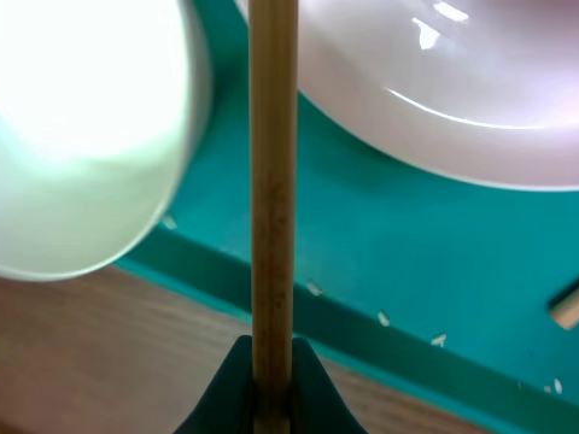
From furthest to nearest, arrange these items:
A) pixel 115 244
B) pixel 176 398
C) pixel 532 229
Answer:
pixel 176 398 > pixel 532 229 > pixel 115 244

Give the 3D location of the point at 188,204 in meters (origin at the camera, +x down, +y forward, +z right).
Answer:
(-0.005, 0.154, -0.040)

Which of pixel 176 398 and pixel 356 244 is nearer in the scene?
pixel 356 244

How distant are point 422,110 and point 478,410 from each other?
110 mm

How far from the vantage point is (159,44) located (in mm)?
132

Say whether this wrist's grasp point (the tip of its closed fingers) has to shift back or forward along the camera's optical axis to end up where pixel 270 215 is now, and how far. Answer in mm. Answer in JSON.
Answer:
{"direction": "back", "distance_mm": 32}

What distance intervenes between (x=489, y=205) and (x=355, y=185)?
1.77 inches

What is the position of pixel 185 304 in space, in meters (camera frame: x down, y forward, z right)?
(0.039, 0.173, -0.047)

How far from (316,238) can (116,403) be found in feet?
0.475

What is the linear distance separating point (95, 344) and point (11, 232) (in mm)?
87

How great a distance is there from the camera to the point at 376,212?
5.59 inches

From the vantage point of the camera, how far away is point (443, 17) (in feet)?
0.375

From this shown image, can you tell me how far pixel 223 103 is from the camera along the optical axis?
0.455 ft

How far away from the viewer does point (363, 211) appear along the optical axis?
143 millimetres

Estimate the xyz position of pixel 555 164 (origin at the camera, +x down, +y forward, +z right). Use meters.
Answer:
(-0.015, 0.112, 0.074)

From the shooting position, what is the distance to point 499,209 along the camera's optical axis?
0.135 meters

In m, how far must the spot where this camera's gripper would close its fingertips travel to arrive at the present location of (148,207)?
0.053

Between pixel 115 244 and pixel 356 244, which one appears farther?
pixel 356 244

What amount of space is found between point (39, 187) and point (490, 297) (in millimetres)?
167

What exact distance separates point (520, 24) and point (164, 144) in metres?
0.118

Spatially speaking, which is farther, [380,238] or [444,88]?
[380,238]

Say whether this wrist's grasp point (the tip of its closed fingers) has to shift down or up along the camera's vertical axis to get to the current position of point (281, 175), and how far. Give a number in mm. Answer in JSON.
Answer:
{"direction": "up", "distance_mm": 41}

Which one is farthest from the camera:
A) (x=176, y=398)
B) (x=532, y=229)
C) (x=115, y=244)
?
(x=176, y=398)

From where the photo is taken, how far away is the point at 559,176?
110 mm

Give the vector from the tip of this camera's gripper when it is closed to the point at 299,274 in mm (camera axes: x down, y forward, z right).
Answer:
(-12, 61, 9)

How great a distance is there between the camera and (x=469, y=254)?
0.142 metres

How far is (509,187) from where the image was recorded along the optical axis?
0.363ft
